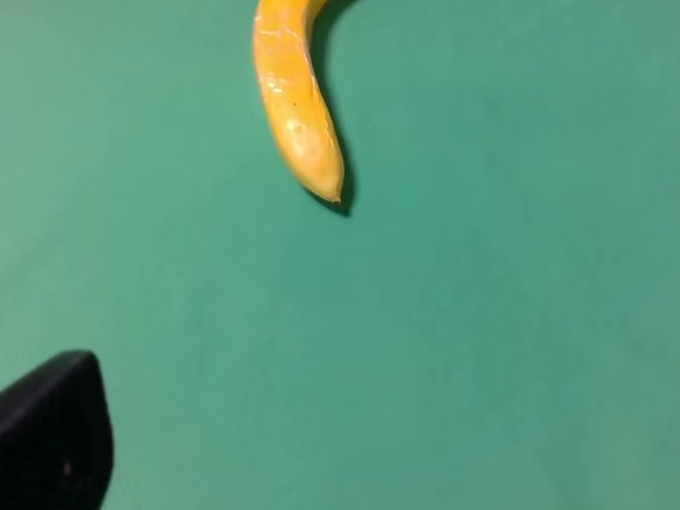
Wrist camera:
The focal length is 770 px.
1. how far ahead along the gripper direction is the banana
303 mm
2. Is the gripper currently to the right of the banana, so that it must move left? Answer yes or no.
yes
